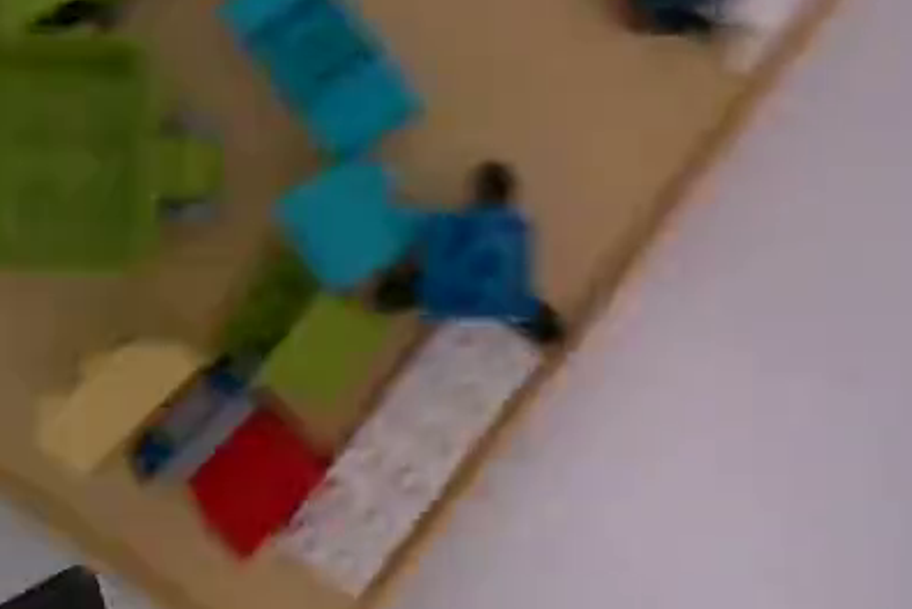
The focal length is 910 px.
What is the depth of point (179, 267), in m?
0.285
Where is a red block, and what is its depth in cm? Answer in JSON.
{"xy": [258, 478], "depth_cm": 26.9}
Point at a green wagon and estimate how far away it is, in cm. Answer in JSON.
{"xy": [28, 165], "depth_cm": 24.8}
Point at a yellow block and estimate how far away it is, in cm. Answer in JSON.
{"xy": [121, 399], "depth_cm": 25.7}
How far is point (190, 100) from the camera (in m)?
0.285
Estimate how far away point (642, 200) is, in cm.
29.9
